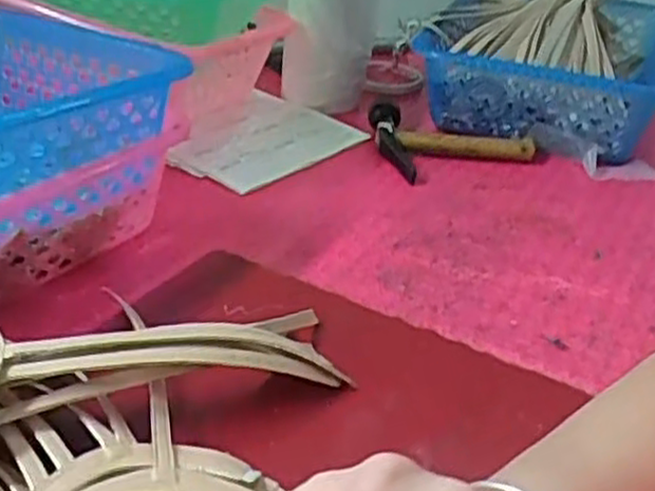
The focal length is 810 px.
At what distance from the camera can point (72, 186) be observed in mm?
524

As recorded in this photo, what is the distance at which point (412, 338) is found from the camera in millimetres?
528

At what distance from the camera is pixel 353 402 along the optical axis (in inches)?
18.20

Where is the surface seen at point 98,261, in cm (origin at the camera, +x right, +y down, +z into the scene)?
(-16.9, 1.2, 59.6)

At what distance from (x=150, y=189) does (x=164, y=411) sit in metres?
0.244

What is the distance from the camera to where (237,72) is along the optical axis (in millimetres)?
804

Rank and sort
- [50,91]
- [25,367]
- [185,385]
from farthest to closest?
[50,91], [185,385], [25,367]

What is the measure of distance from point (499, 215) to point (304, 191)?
169mm

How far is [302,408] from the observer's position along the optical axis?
0.454 meters

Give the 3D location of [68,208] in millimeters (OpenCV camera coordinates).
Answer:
(-173, -25, 539)

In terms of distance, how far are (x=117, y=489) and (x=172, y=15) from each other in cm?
41.1

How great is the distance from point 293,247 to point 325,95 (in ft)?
0.899

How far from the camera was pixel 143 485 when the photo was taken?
36.3 cm

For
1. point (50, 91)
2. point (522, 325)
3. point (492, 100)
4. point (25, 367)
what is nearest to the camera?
point (25, 367)

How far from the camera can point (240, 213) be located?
2.220ft

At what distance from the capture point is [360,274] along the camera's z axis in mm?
612

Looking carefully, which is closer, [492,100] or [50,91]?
[50,91]

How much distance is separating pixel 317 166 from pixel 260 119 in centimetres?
11.9

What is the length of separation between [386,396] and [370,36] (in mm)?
525

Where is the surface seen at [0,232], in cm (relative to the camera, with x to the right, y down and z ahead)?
(-20.0, -0.8, 49.4)

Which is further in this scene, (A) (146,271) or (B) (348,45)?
(B) (348,45)

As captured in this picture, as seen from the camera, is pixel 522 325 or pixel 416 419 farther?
pixel 522 325

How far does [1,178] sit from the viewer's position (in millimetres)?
476
